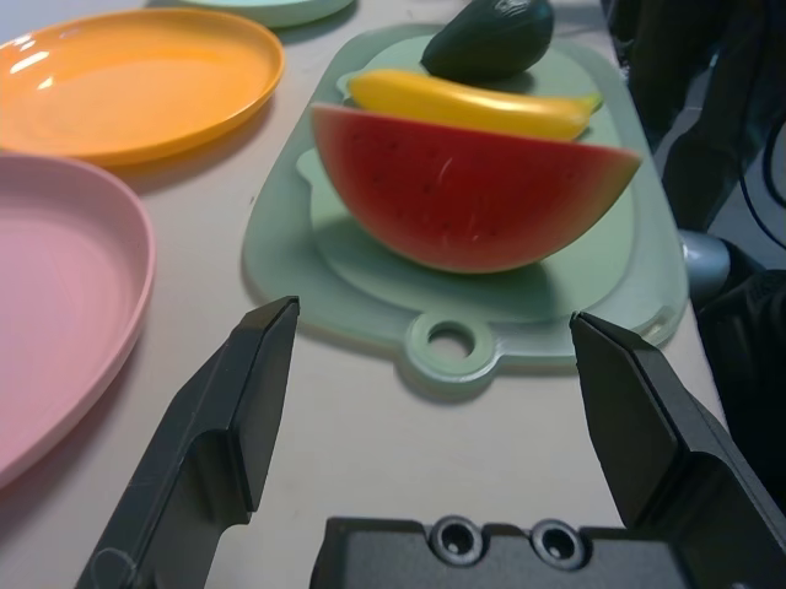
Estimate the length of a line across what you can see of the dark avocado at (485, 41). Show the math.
Physical size ≈ 8.4 cm
Edge pixels: (430, 41), (549, 41)
Size in the image = 549 − 430 = 119 px
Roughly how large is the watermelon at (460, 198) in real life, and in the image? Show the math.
Physical size ≈ 11.6 cm
Edge pixels: (330, 179), (597, 219)
Size in the image = √((597 − 330)² + (219 − 179)²) = 270 px
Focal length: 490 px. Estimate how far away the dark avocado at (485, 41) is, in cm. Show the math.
Distance = focal length × physical size ÷ size in the image = 490 × 8.4 ÷ 119 = 34.6 cm
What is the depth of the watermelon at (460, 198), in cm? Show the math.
Distance = focal length × physical size ÷ size in the image = 490 × 11.6 ÷ 270 = 21.1 cm
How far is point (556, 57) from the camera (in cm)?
37.9
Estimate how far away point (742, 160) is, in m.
0.964
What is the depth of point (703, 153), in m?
1.000
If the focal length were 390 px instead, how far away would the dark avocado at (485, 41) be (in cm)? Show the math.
Distance = focal length × physical size ÷ size in the image = 390 × 8.4 ÷ 119 = 27.5 cm
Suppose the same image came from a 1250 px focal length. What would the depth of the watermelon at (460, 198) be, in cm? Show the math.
Distance = focal length × physical size ÷ size in the image = 1250 × 11.6 ÷ 270 = 53.7 cm
